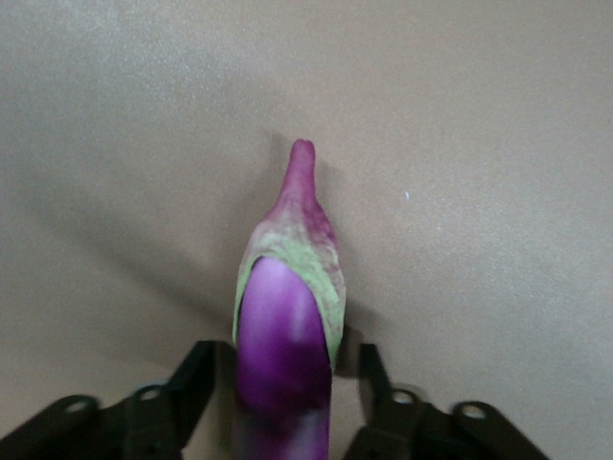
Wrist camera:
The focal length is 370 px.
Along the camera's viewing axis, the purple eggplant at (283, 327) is 4 inches out.
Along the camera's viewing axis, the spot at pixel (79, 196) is 5 inches out.
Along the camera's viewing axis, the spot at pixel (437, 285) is 6 inches out.
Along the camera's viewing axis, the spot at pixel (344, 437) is 6 inches out.
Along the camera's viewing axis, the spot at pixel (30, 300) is 6 inches out.
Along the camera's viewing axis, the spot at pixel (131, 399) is 4 inches out.
